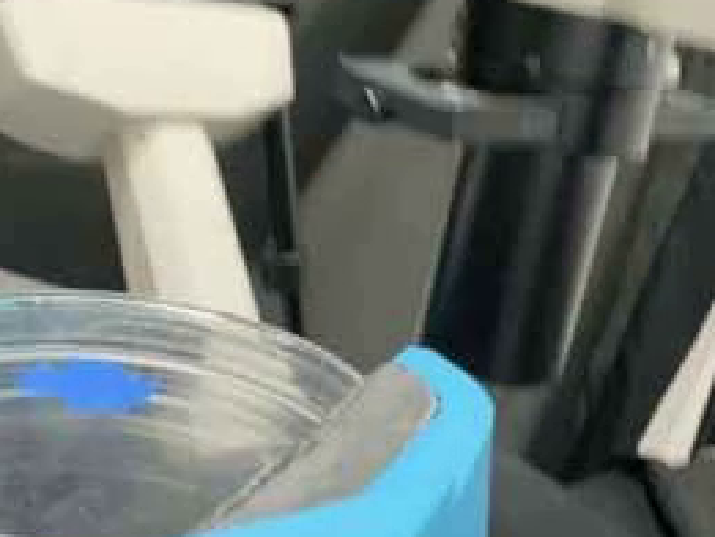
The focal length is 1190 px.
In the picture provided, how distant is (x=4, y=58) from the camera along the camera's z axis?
1.504 feet

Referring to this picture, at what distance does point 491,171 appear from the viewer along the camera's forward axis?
1.074ft

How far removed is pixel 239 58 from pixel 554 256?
0.223m

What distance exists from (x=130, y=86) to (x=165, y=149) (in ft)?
0.096

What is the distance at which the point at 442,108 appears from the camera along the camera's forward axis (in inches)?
11.33

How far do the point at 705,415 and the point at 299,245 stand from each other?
54.6cm

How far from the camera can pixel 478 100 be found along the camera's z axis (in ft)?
0.976

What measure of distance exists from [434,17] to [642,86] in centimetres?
63.8

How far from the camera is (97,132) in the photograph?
488mm

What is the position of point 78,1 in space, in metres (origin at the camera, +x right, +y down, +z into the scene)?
(-0.106, -0.102, 0.465)

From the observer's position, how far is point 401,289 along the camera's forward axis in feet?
3.698

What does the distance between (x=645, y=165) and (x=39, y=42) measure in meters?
0.785

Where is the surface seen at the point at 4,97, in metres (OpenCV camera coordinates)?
(-0.133, -0.065, 0.466)

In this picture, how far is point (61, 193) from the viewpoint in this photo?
0.886 metres

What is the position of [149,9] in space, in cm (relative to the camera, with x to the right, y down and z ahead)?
(-8.2, -10.3, 48.1)

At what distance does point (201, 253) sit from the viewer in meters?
0.472

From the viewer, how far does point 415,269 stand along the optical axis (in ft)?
3.696
